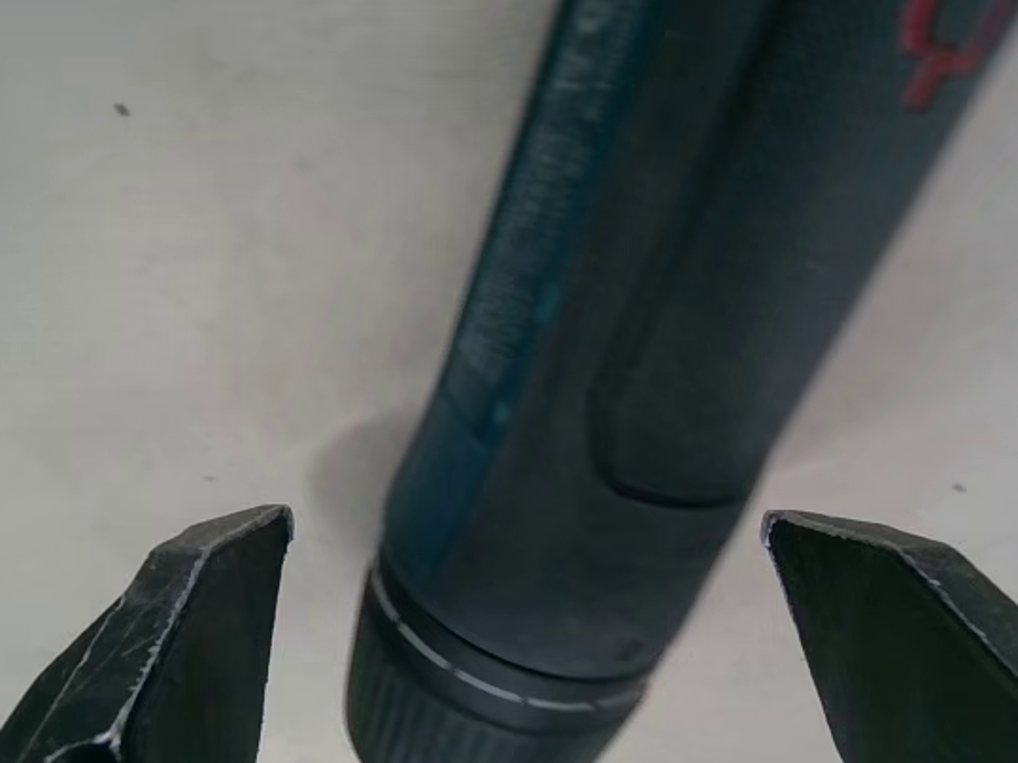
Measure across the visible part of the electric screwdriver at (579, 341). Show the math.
Physical size ≈ 3.5 cm
Edge pixels: (471, 282), (772, 446)
Size in the image = √((772 − 471)² + (446 − 282)²) = 343 px
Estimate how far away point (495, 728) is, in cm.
8.5
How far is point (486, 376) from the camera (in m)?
0.073
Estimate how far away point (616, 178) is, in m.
0.062
